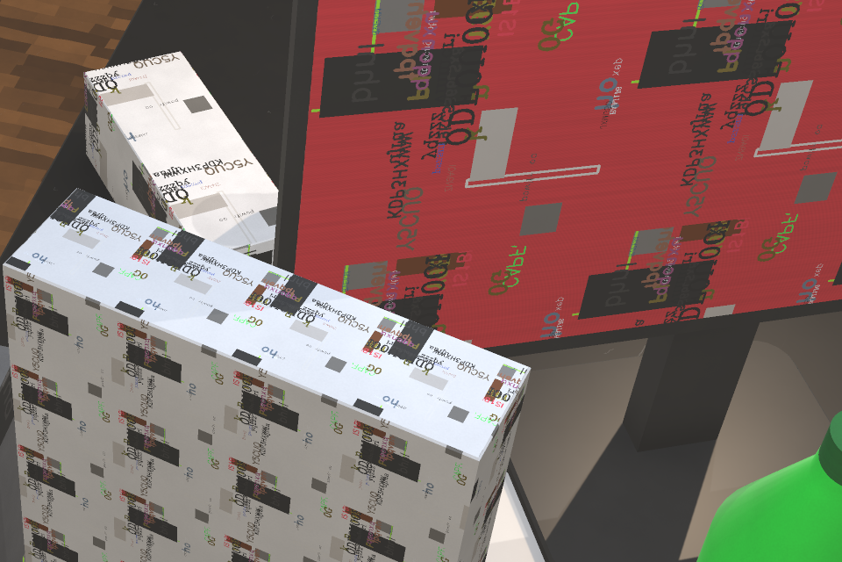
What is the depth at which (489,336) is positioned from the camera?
89.5cm

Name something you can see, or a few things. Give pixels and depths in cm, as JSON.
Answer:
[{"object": "box", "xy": [177, 154], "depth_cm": 108.4}]

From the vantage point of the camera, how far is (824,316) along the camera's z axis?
115.5cm

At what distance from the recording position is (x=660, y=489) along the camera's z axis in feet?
3.311

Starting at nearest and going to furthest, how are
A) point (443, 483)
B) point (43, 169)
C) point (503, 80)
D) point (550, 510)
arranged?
point (443, 483), point (503, 80), point (550, 510), point (43, 169)

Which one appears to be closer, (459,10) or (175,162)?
(459,10)

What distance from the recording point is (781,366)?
109.9cm

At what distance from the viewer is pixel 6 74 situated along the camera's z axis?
8.820 feet

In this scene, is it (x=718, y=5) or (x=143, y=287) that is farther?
(x=718, y=5)

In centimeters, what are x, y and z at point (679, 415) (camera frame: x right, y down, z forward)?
(15.8, 8.3, 101.5)

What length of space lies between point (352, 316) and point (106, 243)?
0.339ft

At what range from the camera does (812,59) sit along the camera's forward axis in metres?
0.818

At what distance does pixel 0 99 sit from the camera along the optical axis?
2640 mm

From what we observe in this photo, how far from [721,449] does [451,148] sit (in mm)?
347

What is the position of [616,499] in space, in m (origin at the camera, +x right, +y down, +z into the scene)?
(0.118, 0.132, 0.999)

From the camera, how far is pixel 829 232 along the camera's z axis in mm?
916

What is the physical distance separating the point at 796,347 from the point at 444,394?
0.565 m

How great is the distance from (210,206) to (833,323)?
43.9 centimetres
